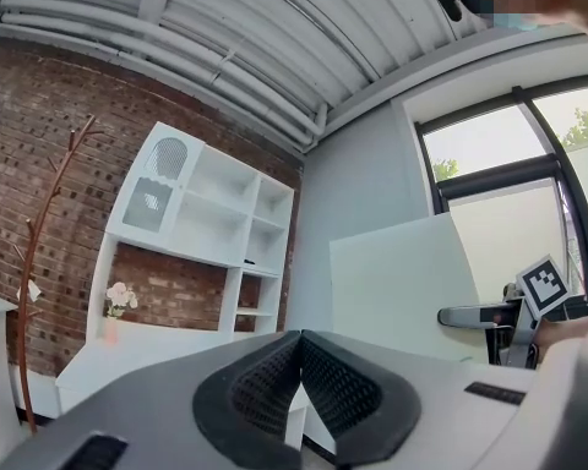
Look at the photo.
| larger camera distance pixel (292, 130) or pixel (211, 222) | pixel (292, 130) |
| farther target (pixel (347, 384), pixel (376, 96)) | pixel (376, 96) |
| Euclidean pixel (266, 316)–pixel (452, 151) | 184.4 centimetres |
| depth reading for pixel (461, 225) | 96.7 centimetres |
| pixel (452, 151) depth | 108.6 centimetres |
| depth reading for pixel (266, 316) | 117.5 centimetres |
